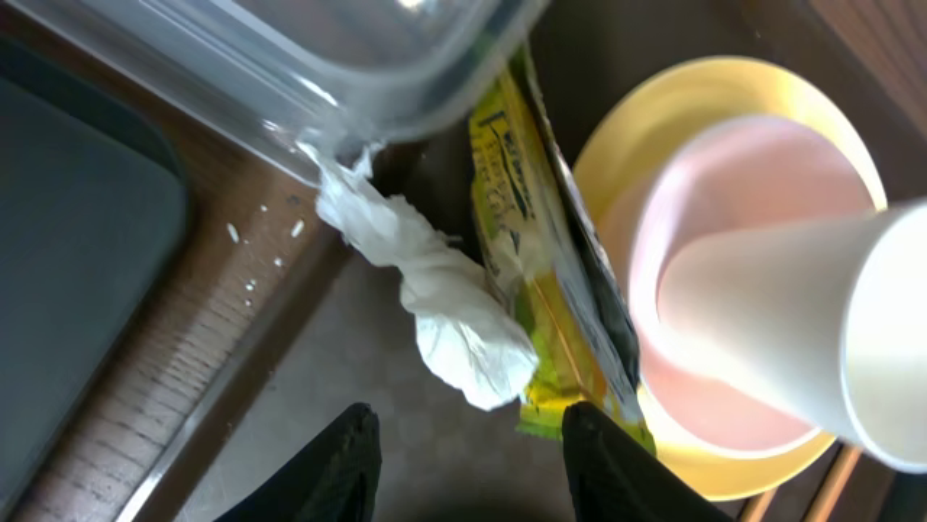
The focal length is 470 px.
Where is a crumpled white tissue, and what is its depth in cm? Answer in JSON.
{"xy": [452, 331], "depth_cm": 15.2}
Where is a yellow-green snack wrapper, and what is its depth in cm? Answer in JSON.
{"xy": [529, 290], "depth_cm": 15.3}
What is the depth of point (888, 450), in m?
0.12
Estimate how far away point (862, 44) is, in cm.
24.3
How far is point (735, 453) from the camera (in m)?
0.16
